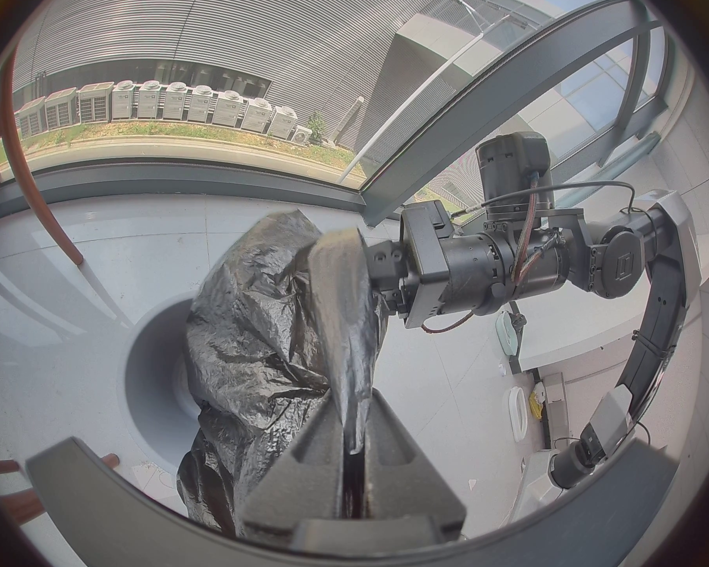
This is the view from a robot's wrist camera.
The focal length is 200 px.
Point (167, 268) is how far from the camera?
1: 688 millimeters
2: 361 millimeters
-> 2
what is distance of point (200, 154) to the camera
1: 252 millimeters
2: 146 millimeters
3: 434 millimeters
4: 747 millimeters
-> 3
Could you check which is nearer to the camera, point (368, 109) or point (390, 145)?
1: point (368, 109)
2: point (390, 145)
-> 1
Find the difference in distance from the camera, point (341, 130) versus point (196, 284).
1: 40 millimeters
2: 19 millimeters
3: 166 millimeters
4: 81 millimeters
-> 3
How far into the scene is point (429, 342), counting from the camera?
1: 859 millimeters
2: 1491 millimeters
3: 2588 millimeters
4: 495 millimeters
-> 1
